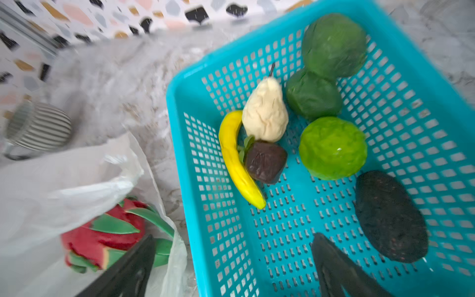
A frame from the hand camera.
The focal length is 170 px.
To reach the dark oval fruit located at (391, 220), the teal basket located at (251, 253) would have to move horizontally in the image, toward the right.
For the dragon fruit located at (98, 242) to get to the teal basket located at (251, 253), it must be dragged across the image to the right.
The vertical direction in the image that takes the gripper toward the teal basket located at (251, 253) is down.
